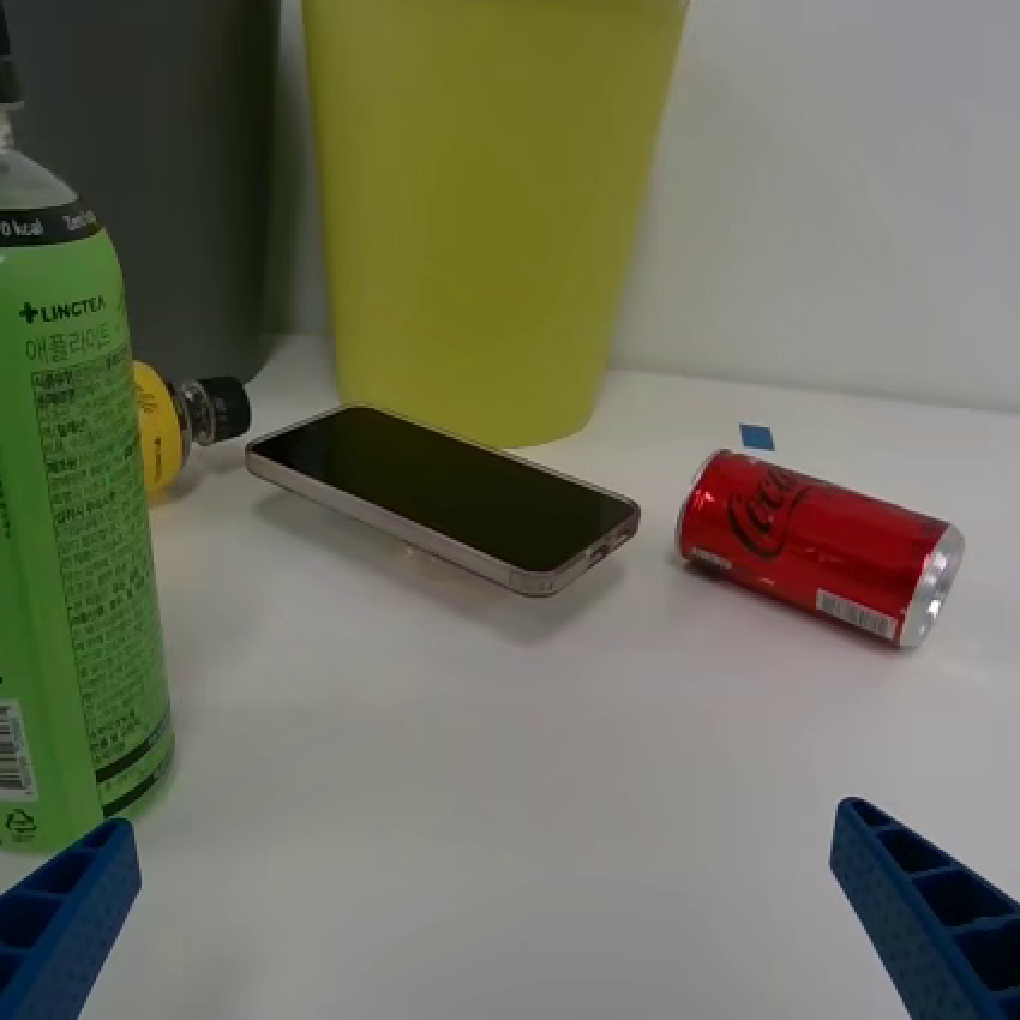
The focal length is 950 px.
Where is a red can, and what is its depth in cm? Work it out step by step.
Pixel: (896, 574)
Endpoints: (690, 494), (947, 594)
Apparent span = √((947 - 690)² + (594 - 494)²) = 276 px
Actual span ≈ 10.8 cm
Depth = focal length × actual span / apparent span = 950 × 10.8 / 276 = 37.2 cm
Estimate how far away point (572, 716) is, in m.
0.329
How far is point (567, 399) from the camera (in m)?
0.542
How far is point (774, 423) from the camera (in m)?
0.597
